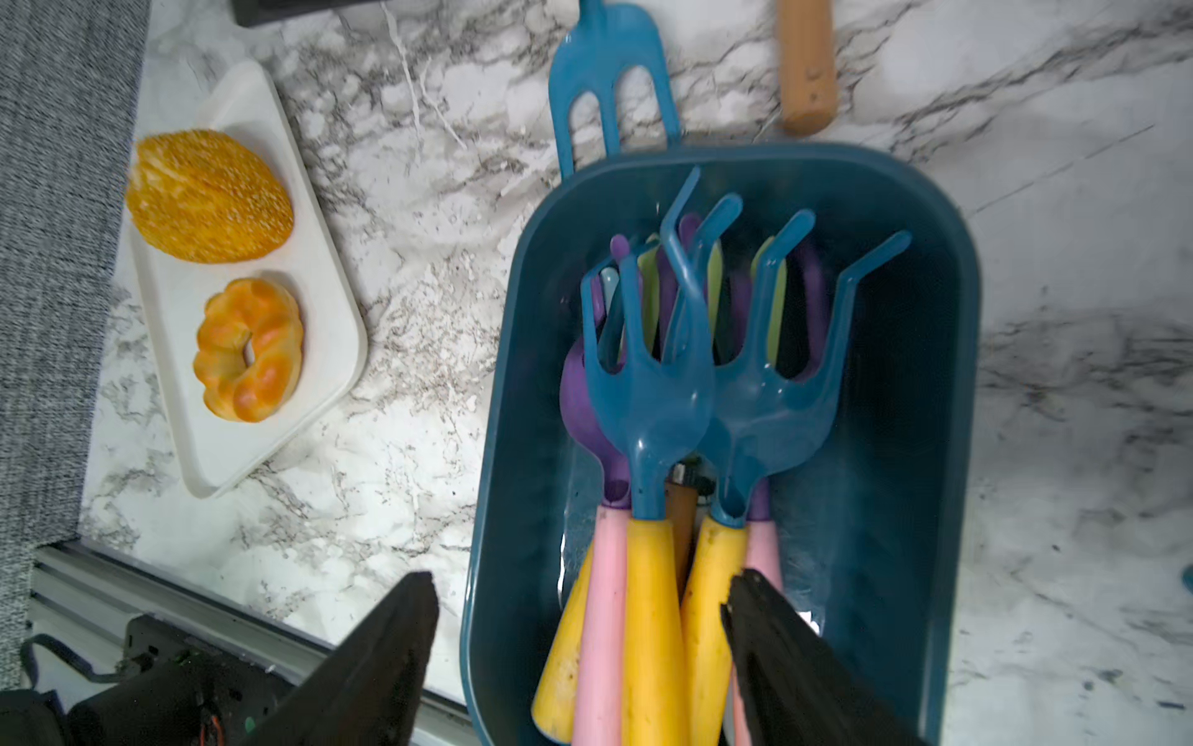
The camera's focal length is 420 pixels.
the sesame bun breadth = 5 inches.
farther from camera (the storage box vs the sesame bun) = The sesame bun.
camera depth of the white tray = 14 inches.
